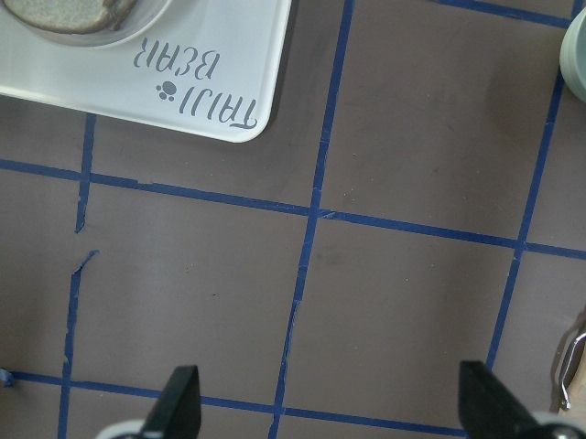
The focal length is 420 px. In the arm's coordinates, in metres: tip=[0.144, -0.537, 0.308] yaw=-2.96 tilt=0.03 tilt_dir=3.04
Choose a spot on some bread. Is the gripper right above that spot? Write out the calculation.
Bread: pixel (56, 16)
Going straight down, the gripper lands at: (298, 243)
Gap right in the picture ≈ -0.235 m
Gap up in the picture ≈ 0.236 m
Picture right, in the arm's axes = (cos(yaw), sin(yaw)) = (cos(-2.96), sin(-2.96)) = (-0.984, -0.181)
Picture up, in the arm's axes = (-sin(yaw), cos(yaw)) = (0.181, -0.984)
Move = gap right × picture right + gap up × picture up = -0.235 × (-0.984, -0.181) + 0.236 × (0.181, -0.984) = (0.274, -0.190) m
Goal = tip + move = (0.144, -0.537) + (0.274, -0.190) = (0.418, -0.727) m
Length of the move = √(0.274² + (-0.190)²) = 0.333 m
Lined up (within 0.02 m)? 0.333 ≥ 0.02, so no
